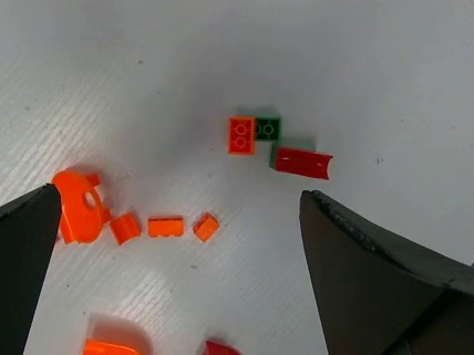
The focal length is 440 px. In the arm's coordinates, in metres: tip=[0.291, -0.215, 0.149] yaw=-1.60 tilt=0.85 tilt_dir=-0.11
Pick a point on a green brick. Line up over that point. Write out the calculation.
Green brick: at (267, 125)
Where the gripper would land: (167, 164)
Error right in the picture ≈ 0.063 m
Error up in the picture ≈ 0.027 m
Picture right, in the arm's axes = (cos(yaw), sin(yaw)) = (cos(-1.60), sin(-1.60)) = (-0.029, -1.000)
Picture up, in the arm's axes = (-sin(yaw), cos(yaw)) = (1.000, -0.029)
Move = error right × picture right + error up × picture up = 0.063 × (-0.029, -1.000) + 0.027 × (1.000, -0.029) = (0.025, -0.064) m
New position = tip + move = (0.291, -0.215) + (0.025, -0.064) = (0.316, -0.279) m
Length of the move = √(0.025² + (-0.064)²) = 0.069 m
Lined up before the move (within 0.02 m)? 0.069 ≥ 0.02, so no
